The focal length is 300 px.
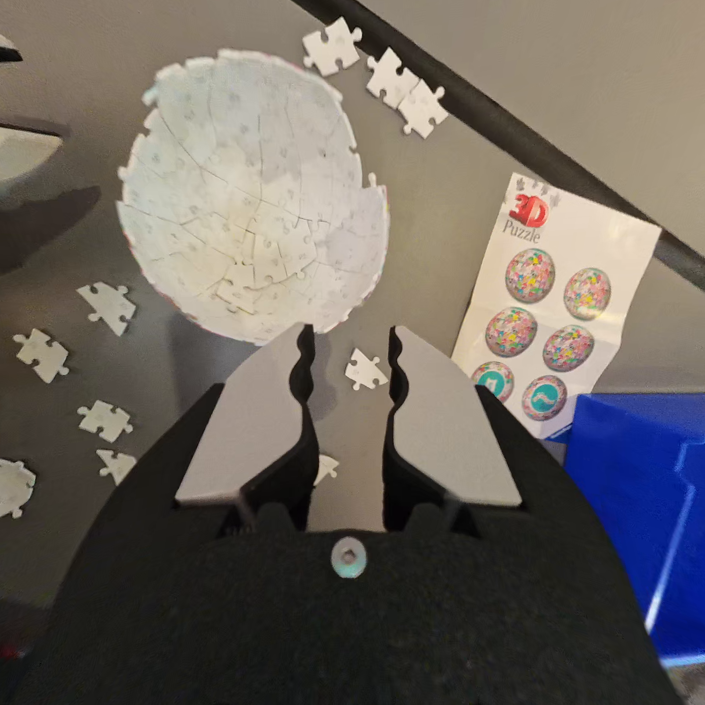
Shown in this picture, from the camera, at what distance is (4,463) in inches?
9.09

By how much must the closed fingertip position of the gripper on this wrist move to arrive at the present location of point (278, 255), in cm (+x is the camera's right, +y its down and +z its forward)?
(-5.3, -6.0, 7.1)

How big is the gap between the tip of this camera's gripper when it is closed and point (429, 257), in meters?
0.13

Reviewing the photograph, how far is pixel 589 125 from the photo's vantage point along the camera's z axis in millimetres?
231

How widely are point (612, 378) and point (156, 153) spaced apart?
391 mm

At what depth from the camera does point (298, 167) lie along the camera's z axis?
0.604 ft

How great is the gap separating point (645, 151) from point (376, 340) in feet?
0.88

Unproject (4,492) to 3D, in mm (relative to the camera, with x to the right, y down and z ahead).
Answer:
(-279, 112, 237)

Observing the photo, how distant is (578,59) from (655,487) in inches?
12.44

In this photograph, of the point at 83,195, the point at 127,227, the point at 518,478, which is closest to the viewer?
the point at 518,478

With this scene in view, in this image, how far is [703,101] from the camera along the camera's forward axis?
0.776 ft

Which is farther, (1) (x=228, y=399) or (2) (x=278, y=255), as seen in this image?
(2) (x=278, y=255)

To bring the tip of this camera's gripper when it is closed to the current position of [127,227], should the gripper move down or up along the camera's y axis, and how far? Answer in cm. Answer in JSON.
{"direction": "up", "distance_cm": 4.5}

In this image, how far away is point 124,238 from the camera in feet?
0.69

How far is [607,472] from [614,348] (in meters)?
0.11

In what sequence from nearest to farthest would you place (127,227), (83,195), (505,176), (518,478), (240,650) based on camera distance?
1. (240,650)
2. (518,478)
3. (127,227)
4. (83,195)
5. (505,176)

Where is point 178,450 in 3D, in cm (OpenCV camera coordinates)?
(-4.2, 2.3, 7.1)

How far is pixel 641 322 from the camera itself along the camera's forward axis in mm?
274

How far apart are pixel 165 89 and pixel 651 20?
344 millimetres

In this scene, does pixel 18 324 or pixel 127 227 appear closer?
pixel 127 227

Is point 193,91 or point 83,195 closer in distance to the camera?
point 193,91

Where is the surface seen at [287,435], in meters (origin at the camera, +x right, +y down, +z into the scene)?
(-0.016, 0.021, 0.075)

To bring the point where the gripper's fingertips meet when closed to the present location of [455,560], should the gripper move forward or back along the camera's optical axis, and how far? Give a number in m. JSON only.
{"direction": "back", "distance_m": 0.094}

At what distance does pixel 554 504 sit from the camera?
61 millimetres

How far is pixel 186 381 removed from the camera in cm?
23.8

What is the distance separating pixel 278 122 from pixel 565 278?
253mm

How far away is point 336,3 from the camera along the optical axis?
0.20 m
